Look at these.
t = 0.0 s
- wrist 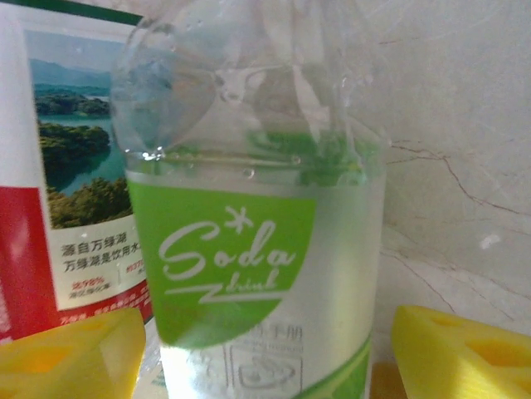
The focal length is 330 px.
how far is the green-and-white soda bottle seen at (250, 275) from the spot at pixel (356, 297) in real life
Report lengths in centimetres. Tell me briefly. Roughly 2.4 centimetres in a straight line.
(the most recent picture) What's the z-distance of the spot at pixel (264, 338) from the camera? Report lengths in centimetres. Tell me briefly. 6.6 centimetres from the camera.
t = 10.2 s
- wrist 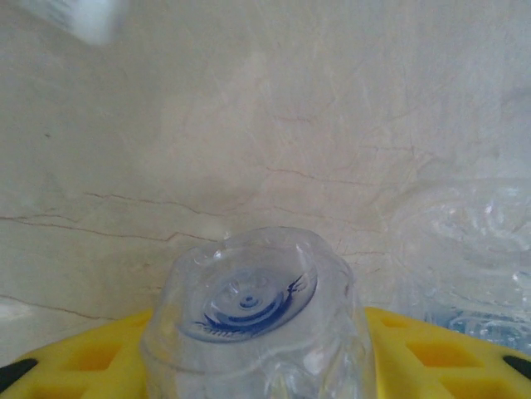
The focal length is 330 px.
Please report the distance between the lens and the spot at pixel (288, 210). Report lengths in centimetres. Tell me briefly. Somewhere near 10.7 centimetres.
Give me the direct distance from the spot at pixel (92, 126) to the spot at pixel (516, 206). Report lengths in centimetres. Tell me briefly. ~19.7 centimetres
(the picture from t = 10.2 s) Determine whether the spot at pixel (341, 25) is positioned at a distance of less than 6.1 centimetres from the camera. No.
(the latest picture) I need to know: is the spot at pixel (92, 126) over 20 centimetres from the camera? No.
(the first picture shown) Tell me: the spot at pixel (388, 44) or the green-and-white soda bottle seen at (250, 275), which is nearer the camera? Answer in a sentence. That's the green-and-white soda bottle seen at (250, 275).
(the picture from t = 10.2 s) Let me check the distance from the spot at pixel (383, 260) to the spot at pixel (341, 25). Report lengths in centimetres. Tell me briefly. Looks like 8.9 centimetres.
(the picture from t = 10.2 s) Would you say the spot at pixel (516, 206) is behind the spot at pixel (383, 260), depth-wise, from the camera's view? Yes.
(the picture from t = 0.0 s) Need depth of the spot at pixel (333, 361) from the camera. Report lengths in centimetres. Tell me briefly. 6.9 centimetres.
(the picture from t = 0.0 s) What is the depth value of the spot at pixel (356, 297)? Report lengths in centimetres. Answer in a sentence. I'd estimate 6.8 centimetres.
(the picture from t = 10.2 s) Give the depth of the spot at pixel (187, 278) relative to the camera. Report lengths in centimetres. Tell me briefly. Maybe 9.1 centimetres.
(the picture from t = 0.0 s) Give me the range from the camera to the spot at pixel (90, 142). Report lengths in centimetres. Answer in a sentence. Its depth is about 7.2 centimetres.
